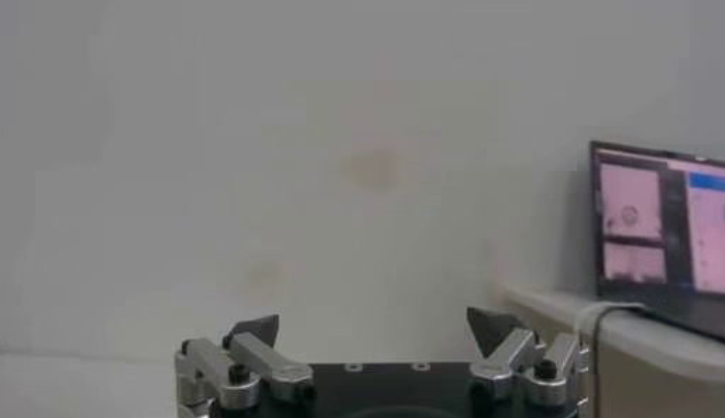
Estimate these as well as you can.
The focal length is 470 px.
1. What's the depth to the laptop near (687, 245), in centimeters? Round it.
It's about 76 centimeters away.
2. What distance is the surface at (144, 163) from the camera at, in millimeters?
Close to 661 millimeters.
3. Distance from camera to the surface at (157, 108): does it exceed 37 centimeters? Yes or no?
yes
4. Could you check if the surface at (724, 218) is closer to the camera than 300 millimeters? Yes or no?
no
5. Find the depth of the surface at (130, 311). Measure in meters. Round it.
Somewhere near 0.66 meters.
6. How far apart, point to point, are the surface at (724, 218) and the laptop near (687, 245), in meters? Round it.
My estimate is 0.10 meters.
